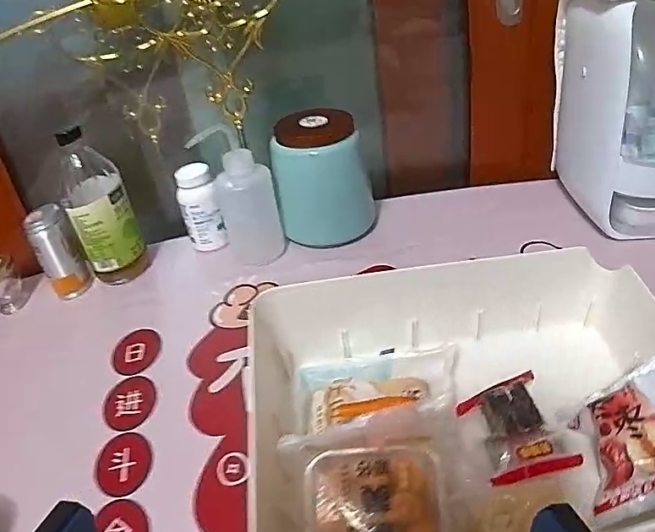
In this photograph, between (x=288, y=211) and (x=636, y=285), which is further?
(x=288, y=211)

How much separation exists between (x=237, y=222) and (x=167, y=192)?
0.160 m

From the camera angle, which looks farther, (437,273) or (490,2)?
(490,2)

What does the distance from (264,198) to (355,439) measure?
32.2 centimetres

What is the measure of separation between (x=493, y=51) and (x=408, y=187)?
0.228 metres

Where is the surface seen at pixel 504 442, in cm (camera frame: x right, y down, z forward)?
(13.1, 12.4, 34.7)

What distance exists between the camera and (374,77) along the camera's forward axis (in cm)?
62.1

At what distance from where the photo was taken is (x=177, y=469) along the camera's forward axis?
0.376 meters

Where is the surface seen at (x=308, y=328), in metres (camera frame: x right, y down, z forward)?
(-0.015, 0.050, 0.422)

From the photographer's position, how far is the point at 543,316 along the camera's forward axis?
438 mm

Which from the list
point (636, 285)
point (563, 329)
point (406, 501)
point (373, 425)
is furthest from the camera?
point (563, 329)

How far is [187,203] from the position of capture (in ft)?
1.896

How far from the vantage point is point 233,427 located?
404 millimetres

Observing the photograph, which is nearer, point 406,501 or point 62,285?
point 406,501

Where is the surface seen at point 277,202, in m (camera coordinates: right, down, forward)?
(-0.055, -0.072, 0.577)

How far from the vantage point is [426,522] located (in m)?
0.258

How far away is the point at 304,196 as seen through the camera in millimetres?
553

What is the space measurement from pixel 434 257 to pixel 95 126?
43.6cm

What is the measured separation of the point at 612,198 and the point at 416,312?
28.5 centimetres

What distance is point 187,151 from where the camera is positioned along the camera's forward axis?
0.632m

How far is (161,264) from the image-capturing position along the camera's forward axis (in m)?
0.610

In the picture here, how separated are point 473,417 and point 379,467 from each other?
5.01 inches

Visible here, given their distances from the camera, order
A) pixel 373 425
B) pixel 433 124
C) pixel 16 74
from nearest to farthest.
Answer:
pixel 373 425, pixel 16 74, pixel 433 124
